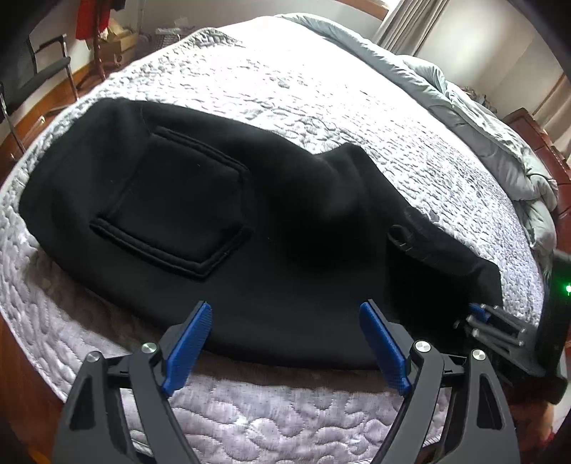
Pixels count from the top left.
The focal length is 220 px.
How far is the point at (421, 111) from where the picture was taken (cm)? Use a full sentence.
The distance between the lens and the point at (421, 111) is 63.7 centimetres.
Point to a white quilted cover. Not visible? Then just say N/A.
(285, 89)
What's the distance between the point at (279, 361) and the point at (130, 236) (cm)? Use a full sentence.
In the real scene, the point at (279, 361) and the point at (130, 236) are separated by 13.0 centimetres, point to point.
